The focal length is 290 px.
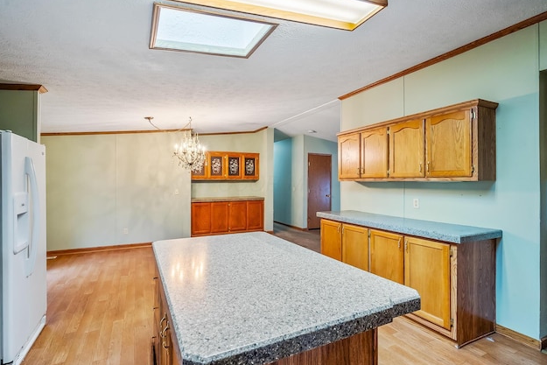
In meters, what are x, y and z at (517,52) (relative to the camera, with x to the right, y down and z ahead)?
(1.97, -1.05, 2.37)

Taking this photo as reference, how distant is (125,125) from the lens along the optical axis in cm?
517

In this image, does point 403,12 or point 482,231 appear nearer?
point 403,12

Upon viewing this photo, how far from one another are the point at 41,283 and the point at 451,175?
12.3ft

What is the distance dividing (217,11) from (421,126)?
81.4 inches

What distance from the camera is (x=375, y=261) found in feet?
9.74

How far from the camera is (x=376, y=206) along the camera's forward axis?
375 centimetres

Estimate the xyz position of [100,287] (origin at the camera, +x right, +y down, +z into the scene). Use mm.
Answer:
(-2191, 1328, 3724)

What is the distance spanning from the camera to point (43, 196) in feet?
8.94

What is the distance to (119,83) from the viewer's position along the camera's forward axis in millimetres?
2991

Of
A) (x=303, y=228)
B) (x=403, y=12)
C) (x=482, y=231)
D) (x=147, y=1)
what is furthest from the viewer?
(x=303, y=228)

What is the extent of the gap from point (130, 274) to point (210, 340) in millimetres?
4048

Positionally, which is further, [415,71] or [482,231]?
[415,71]

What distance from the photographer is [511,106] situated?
7.95ft

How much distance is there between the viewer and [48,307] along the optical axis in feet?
10.3

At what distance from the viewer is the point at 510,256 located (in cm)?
241

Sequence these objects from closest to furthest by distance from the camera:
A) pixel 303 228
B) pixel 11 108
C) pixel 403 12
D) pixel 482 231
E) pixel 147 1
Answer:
pixel 147 1
pixel 403 12
pixel 482 231
pixel 11 108
pixel 303 228

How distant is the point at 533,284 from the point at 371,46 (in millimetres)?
2301

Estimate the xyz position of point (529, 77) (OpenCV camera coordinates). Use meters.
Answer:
(2.02, -0.83, 2.31)

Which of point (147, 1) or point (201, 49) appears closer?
point (147, 1)

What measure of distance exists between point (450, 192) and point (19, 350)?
12.6 feet

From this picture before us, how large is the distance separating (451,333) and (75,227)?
19.3 ft

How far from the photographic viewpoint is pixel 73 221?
17.6 feet
